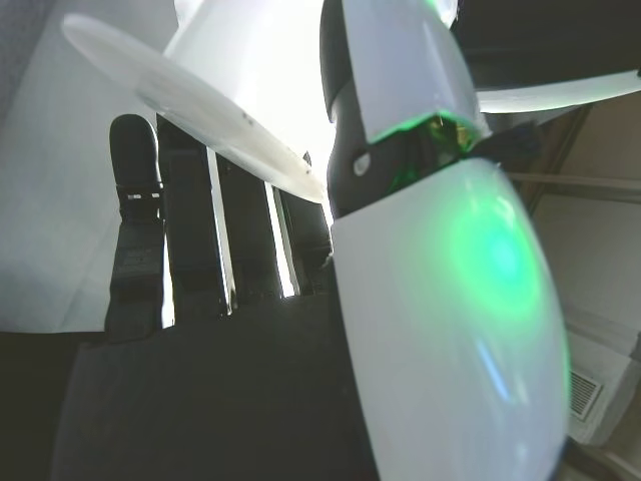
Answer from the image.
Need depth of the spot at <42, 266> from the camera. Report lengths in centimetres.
Roughly 37.3 centimetres from the viewpoint.
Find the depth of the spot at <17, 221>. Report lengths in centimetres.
Its depth is about 34.0 centimetres.
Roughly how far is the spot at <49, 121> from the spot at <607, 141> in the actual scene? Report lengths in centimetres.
Around 262.6 centimetres, point to point.
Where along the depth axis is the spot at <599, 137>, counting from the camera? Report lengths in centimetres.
192.4 centimetres, roughly.
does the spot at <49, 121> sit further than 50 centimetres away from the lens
no
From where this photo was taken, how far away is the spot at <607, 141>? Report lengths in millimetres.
Approximately 1879 millimetres.
